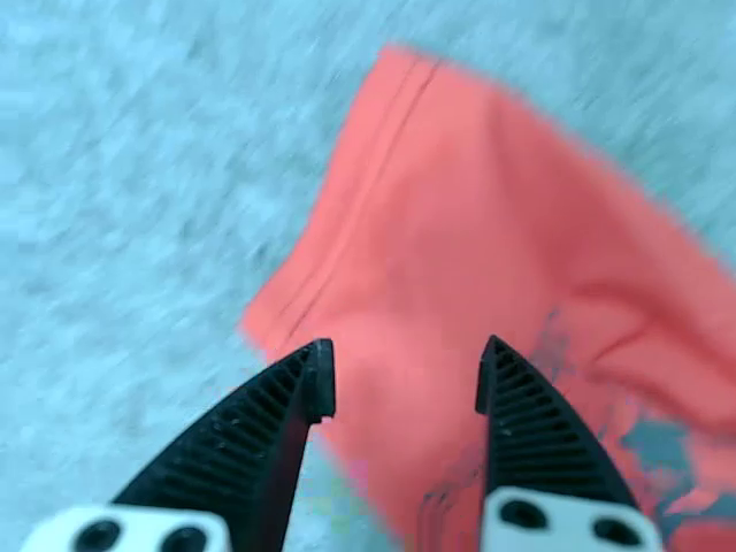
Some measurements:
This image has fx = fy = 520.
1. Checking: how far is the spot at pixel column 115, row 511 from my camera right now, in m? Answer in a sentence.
From where the picture was taken, the spot at pixel column 115, row 511 is about 0.074 metres away.
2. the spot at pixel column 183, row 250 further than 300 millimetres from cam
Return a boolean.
false
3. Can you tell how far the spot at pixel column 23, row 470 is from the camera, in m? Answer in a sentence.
Measured from the camera, the spot at pixel column 23, row 470 is 0.185 metres away.
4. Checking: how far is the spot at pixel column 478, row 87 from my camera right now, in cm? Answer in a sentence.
The z-distance from the camera to the spot at pixel column 478, row 87 is 16.7 centimetres.
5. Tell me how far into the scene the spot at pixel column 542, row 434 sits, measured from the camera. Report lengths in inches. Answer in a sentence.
Seen from the camera, the spot at pixel column 542, row 434 lies at a depth of 3.6 inches.
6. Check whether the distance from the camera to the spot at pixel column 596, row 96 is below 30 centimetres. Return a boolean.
true
